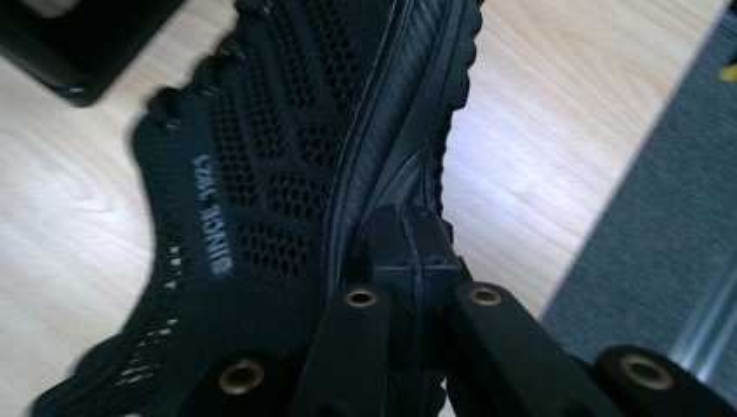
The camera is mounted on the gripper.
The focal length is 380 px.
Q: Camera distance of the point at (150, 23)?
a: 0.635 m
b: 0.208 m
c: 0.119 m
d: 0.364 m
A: b
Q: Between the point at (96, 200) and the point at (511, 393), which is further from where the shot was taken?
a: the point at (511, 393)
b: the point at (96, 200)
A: b
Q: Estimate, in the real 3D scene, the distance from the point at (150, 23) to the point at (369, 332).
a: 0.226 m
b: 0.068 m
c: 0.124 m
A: a
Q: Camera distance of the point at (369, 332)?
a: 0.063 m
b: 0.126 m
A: a
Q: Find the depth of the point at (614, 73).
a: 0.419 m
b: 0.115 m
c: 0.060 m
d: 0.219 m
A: d
